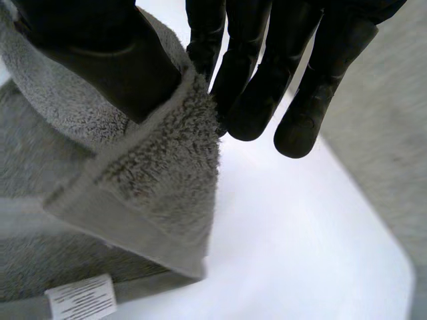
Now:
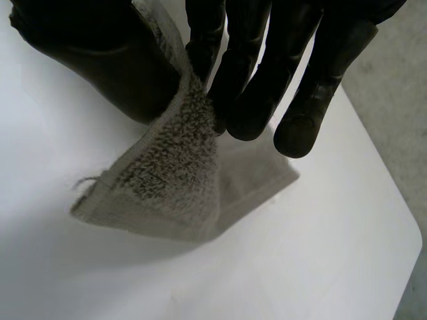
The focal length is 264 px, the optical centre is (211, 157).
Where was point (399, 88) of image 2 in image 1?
[362, 114]
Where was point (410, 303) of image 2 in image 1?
out of view
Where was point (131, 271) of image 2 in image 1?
out of view
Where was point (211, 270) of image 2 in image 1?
out of view
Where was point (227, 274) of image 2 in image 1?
out of view
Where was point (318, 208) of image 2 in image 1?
[291, 266]
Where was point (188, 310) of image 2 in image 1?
out of view
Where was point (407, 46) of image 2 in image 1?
[362, 72]
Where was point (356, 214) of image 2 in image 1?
[336, 260]
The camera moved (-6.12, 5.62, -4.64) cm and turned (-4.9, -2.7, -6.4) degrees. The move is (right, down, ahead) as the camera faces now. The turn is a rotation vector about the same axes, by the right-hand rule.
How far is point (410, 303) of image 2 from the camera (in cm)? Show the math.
In image 1: out of view, so can't triangulate
Estimated depth ≈ 51.8 cm
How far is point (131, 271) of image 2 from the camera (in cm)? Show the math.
In image 1: out of view, so can't triangulate
Estimated depth ≈ 23.4 cm
